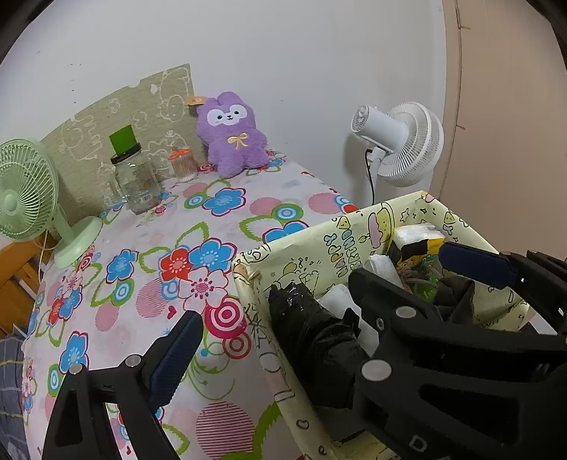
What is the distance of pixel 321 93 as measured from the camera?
2.006ft

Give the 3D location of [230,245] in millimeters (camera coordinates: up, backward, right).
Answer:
(-21, -319, -74)

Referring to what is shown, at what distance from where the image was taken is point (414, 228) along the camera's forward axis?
7.10 inches

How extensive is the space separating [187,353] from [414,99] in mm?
1088

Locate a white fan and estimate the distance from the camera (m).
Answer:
(407, 141), 0.567 m

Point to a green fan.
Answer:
(21, 190)

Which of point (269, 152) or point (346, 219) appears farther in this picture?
point (269, 152)

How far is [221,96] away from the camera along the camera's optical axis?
48.8 cm

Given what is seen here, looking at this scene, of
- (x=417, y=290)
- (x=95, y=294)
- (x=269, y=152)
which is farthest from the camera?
(x=269, y=152)

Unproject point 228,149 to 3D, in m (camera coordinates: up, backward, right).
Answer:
(0.172, -0.459, -0.116)

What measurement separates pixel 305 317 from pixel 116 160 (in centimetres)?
44.9

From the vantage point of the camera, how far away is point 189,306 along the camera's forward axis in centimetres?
24.6

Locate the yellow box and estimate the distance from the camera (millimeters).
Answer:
(336, 239), 179 millimeters

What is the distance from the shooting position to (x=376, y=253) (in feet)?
0.69

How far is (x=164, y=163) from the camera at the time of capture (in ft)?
1.75

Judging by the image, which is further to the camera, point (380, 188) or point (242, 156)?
point (380, 188)

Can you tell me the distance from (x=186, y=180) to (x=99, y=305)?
13.71 inches

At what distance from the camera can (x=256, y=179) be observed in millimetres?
463

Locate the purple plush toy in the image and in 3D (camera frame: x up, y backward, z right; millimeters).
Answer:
[233, 134], at (207, -458, -108)

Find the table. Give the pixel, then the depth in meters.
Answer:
[227,220], 0.365 meters

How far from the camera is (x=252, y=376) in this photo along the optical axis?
18.0 centimetres

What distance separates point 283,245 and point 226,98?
0.48m

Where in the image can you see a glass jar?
(135, 179)
